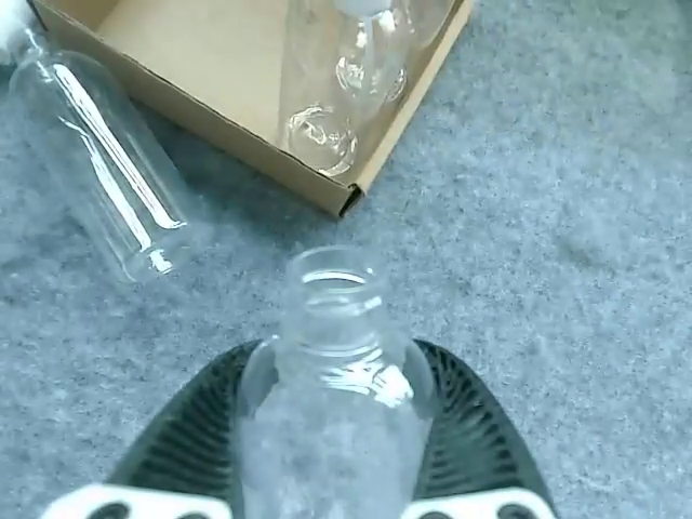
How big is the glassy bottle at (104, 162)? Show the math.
Physical size ≈ 12.1 cm
Opposite edges: (17, 34), (175, 266)
Size in the image = sqrt((175 - 17)^2 + (266 - 34)^2) = 281 px
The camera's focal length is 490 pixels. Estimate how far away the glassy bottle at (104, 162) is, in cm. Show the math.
Distance = focal length * physical size / size in the image = 490 * 12.1 / 281 = 21.1 cm
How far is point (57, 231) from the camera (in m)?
0.21
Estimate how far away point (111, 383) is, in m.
0.20
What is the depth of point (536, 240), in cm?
25.1
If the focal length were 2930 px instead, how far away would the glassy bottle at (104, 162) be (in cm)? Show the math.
Distance = focal length * physical size / size in the image = 2930 * 12.1 / 281 = 126.2 cm
